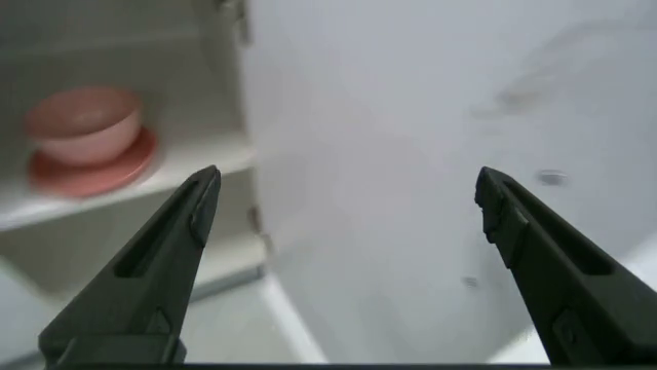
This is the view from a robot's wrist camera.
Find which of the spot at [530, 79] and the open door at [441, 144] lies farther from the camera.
Looks like the open door at [441, 144].
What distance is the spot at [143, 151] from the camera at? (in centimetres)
About 48.7 cm from the camera.
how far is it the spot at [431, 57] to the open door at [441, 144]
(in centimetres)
Roughly 5.2 cm.
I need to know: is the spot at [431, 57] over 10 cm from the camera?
yes
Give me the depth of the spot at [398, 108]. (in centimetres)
I'd estimate 22.4 cm.
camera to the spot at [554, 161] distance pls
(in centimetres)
15.4 cm.
